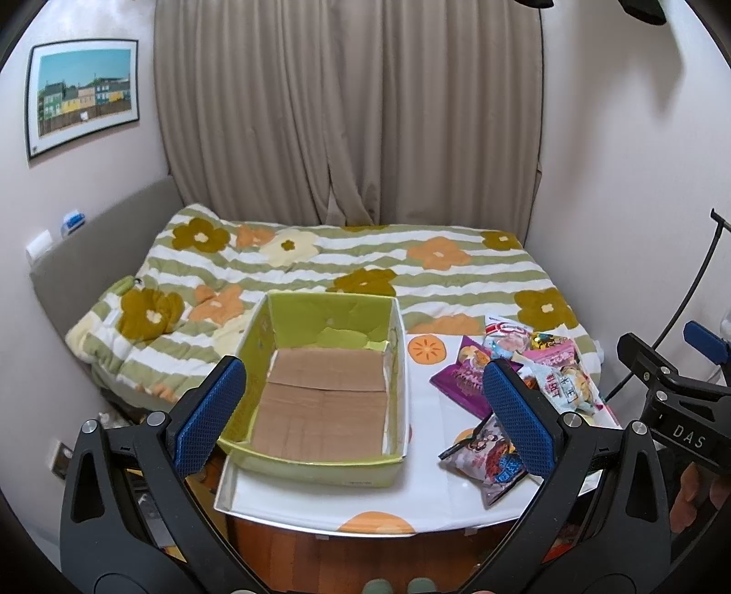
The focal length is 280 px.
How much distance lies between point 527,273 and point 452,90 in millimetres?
975

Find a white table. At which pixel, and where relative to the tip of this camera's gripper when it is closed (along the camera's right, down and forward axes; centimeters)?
(320,501), offset (-6.4, 28.0, 17.6)

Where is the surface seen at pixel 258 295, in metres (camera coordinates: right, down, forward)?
(-0.402, 0.059, 1.013)

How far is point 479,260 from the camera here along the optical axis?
1.203 metres

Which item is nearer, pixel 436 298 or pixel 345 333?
pixel 345 333

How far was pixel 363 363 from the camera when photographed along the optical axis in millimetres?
527

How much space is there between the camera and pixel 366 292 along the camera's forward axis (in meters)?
1.022

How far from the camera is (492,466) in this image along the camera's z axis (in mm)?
294

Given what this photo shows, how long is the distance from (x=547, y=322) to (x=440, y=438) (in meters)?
0.688

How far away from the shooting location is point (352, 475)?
0.943ft

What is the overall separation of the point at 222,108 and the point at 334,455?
163.8cm

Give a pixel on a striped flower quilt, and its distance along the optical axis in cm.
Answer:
[365,264], 117.2 cm

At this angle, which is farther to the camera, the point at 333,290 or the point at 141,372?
the point at 333,290

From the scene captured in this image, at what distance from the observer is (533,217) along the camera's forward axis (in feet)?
4.517

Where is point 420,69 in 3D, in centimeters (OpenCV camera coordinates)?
(27.2, -104.0, 108.7)

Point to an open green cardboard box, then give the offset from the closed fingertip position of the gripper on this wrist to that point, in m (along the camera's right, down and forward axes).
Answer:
[329,320], offset (-0.070, 0.043, 0.411)

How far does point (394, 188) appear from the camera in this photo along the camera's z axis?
1.482 metres

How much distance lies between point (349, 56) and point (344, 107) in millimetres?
281

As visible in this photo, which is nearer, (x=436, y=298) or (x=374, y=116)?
(x=436, y=298)

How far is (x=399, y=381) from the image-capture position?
39.3 cm
